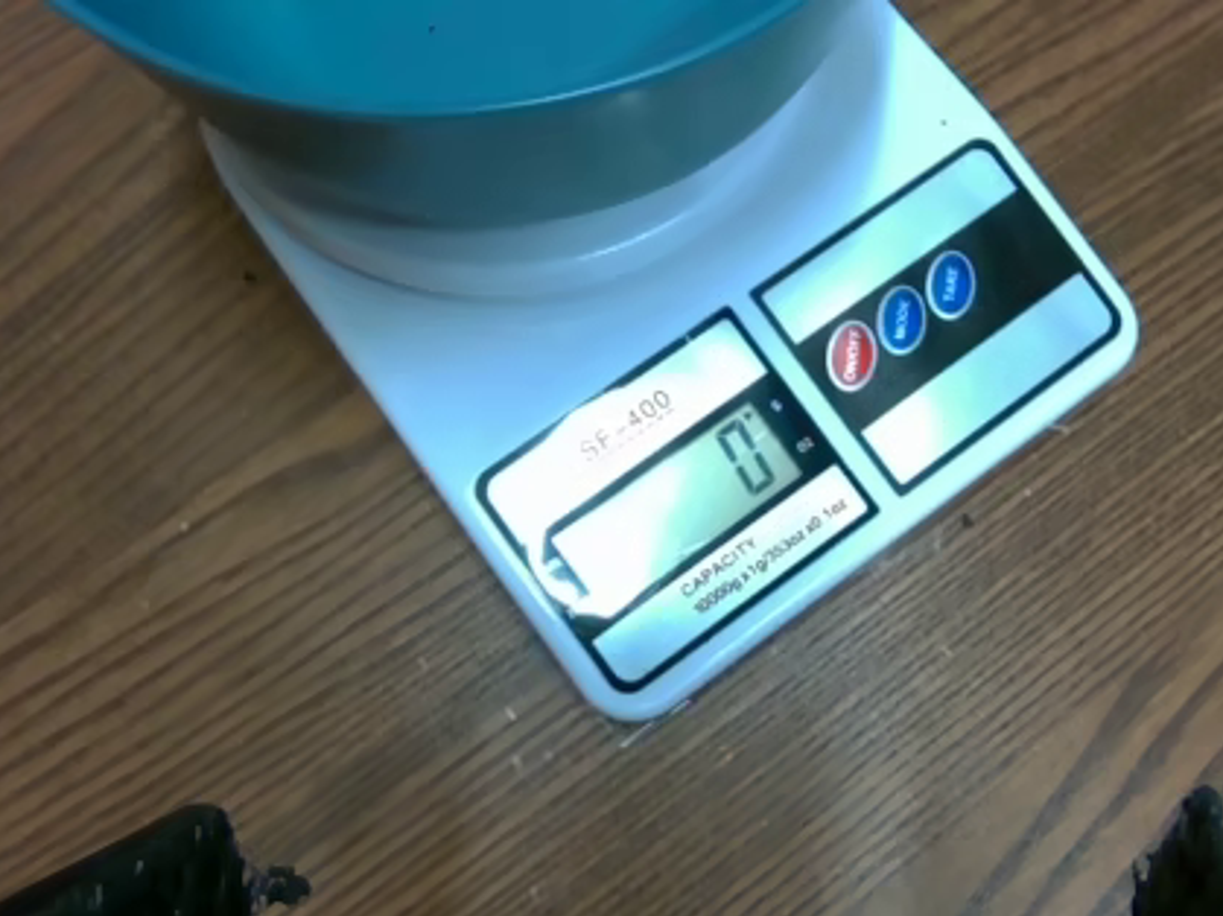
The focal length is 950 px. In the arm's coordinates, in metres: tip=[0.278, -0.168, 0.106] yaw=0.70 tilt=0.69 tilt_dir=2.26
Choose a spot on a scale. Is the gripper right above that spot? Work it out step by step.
Scale: pixel (699, 377)
Spot straight below the gripper: (702, 806)
Gap right in the image ≈ -0.002 m
Gap up in the image ≈ 0.089 m
Image right, in the arm's axes = (cos(yaw), sin(yaw)) = (cos(0.70), sin(0.70)) = (0.765, 0.644)
Image up, in the arm's axes = (-sin(yaw), cos(yaw)) = (-0.644, 0.765)
Move = gap right × image right + gap up × image up = -0.002 × (0.765, 0.644) + 0.089 × (-0.644, 0.765) = (-0.059, 0.067) m
Goal = tip + move = (0.278, -0.168) + (-0.059, 0.067) = (0.219, -0.101) m
Distance to move = √((-0.059)² + 0.067²) = 0.089 m
Lined up (within 0.02 m)? 0.089 ≥ 0.02, so no
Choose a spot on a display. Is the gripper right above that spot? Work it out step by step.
Display: pixel (719, 476)
Spot straight below the gripper: (702, 806)
Gap right in the image ≈ 0.003 m
Gap up in the image ≈ 0.068 m
Image right, in the arm's axes = (cos(yaw), sin(yaw)) = (cos(0.70), sin(0.70)) = (0.765, 0.644)
Image up, in the arm's axes = (-sin(yaw), cos(yaw)) = (-0.644, 0.765)
Move = gap right × image right + gap up × image up = 0.003 × (0.765, 0.644) + 0.068 × (-0.644, 0.765) = (-0.041, 0.054) m
Goal = tip + move = (0.278, -0.168) + (-0.041, 0.054) = (0.237, -0.114) m
Distance to move = √((-0.041)² + 0.054²) = 0.068 m
Lined up (within 0.02 m)? 0.068 ≥ 0.02, so no
